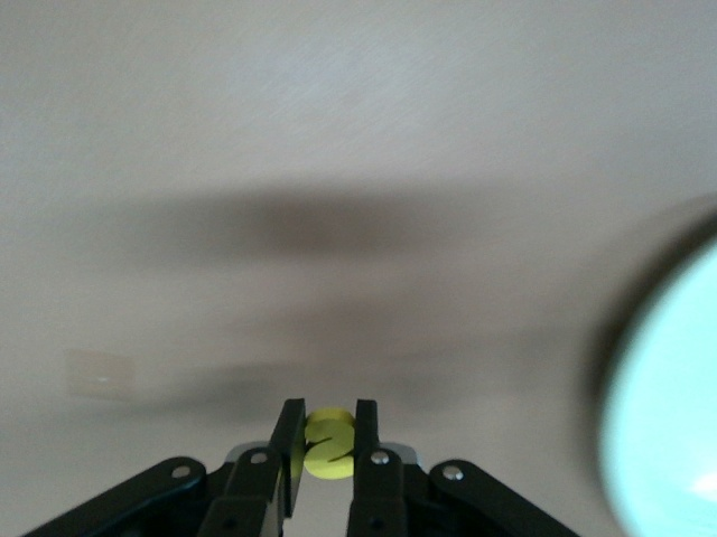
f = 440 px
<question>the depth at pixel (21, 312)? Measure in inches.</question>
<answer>7.3 inches or so.</answer>
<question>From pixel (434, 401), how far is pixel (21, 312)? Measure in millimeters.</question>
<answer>186 millimeters</answer>
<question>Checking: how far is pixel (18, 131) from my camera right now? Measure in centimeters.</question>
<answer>Close to 16.7 centimeters.</answer>
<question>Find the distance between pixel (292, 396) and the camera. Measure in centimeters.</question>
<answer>Somewhere near 19.8 centimeters.</answer>
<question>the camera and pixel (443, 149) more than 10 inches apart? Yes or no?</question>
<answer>no</answer>
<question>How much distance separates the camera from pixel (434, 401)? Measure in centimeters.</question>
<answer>Roughly 20.1 centimeters from the viewpoint.</answer>
